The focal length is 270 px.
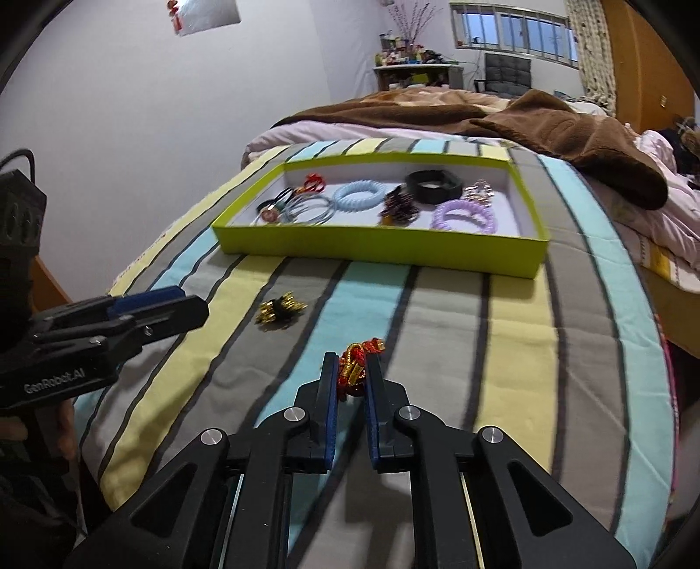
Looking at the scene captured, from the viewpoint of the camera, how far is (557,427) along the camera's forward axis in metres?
0.091

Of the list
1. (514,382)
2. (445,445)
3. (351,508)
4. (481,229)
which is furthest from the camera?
(481,229)

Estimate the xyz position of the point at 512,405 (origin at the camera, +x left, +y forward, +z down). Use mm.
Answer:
(-82, 108, 56)

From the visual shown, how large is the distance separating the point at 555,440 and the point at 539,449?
0.011 metres

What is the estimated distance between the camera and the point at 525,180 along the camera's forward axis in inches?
10.15

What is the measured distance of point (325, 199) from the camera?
267 mm

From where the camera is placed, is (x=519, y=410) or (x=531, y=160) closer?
(x=519, y=410)

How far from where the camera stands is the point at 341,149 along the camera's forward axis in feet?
1.302

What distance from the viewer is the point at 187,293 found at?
0.215 m

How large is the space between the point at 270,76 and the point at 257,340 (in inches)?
67.16

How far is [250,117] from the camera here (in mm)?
1208

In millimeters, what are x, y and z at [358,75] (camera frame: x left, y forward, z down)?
(-89, 1718, -1842)

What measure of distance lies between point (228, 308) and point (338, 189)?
167mm

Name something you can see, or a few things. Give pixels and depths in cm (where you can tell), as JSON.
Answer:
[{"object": "tray", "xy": [385, 250], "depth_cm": 18.4}, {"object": "hair tie", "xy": [279, 309]}]

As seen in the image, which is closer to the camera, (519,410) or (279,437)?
(279,437)

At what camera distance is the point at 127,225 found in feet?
2.921

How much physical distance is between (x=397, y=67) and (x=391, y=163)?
2.427 meters

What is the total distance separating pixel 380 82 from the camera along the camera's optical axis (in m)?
1.917
